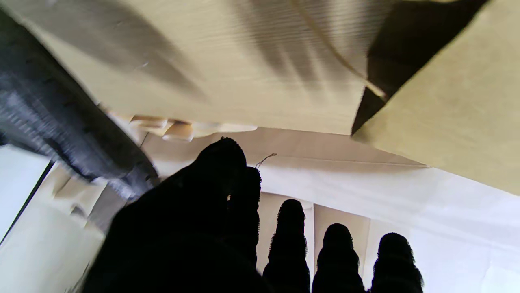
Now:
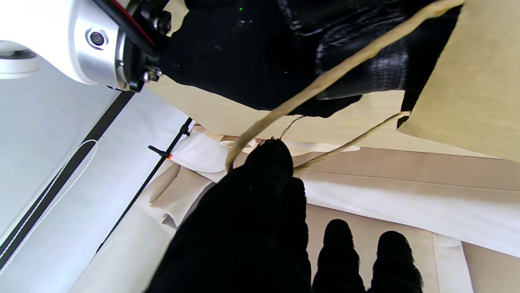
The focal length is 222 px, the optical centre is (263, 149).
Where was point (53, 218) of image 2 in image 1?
out of view
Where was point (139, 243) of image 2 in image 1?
[46, 238]
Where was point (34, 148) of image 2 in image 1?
out of view
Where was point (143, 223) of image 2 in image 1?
[47, 217]
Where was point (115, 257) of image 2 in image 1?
[17, 257]
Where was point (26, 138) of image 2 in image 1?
out of view
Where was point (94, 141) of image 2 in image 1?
out of view
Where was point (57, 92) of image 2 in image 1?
out of view
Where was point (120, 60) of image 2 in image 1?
out of view
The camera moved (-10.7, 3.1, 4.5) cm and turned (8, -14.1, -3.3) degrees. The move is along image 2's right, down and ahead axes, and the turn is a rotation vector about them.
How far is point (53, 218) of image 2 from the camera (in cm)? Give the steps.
Same point in image 1: out of view, so can't triangulate
Depth ≈ 81.0 cm
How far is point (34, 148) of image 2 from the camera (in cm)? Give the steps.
Same point in image 1: out of view, so can't triangulate
Depth ≈ 74.2 cm
